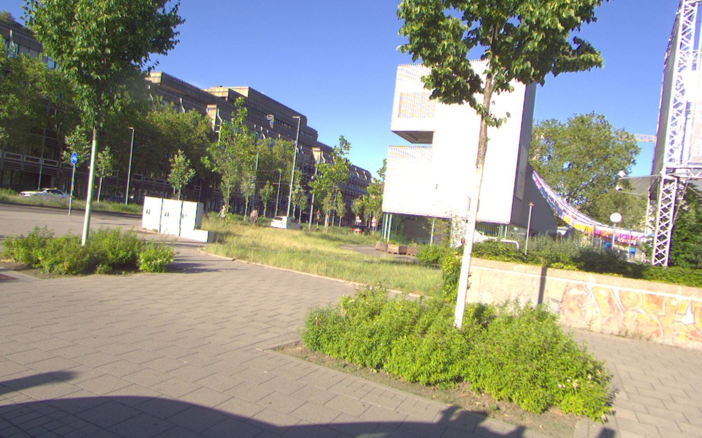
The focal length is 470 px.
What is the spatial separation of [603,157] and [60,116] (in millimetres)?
72248

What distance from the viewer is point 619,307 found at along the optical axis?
7.84m

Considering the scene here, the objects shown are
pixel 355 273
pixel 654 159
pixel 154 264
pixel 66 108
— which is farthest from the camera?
pixel 66 108

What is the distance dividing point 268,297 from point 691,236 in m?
13.4

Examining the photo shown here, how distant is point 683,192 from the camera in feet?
47.9

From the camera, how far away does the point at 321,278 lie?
10.5m

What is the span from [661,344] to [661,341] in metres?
0.14

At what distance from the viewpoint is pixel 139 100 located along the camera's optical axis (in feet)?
29.4

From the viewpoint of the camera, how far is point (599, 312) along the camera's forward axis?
796cm

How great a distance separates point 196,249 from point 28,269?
6.42m

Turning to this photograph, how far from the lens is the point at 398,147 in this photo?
35.8 metres

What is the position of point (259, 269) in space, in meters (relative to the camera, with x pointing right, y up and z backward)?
(-2.16, -1.13, -10.83)

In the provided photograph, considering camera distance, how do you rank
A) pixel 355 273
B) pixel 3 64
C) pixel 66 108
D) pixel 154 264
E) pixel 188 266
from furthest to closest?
1. pixel 66 108
2. pixel 3 64
3. pixel 355 273
4. pixel 188 266
5. pixel 154 264

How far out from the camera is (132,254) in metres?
8.55

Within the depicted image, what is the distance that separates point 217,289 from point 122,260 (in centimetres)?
220

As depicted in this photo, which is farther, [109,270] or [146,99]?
[146,99]

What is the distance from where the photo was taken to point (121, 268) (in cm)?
853

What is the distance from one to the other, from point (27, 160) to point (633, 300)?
74920 mm

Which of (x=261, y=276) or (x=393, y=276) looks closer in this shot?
(x=261, y=276)

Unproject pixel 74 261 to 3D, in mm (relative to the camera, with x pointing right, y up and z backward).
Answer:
(-4446, -654, -7373)

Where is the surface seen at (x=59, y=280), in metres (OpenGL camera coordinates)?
(-4.40, -0.90, -6.92)

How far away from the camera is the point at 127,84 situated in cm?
880

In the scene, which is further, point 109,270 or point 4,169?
point 4,169
